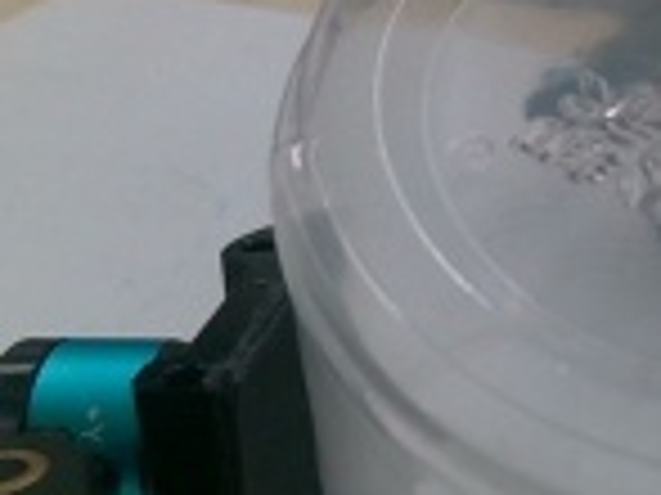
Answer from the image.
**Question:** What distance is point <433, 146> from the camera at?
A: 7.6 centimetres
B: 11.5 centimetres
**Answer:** A

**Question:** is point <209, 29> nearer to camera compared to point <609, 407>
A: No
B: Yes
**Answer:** A

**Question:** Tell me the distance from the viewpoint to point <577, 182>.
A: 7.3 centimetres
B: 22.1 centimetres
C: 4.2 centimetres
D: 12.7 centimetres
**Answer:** A

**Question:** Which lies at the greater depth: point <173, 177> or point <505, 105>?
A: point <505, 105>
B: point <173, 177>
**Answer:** B

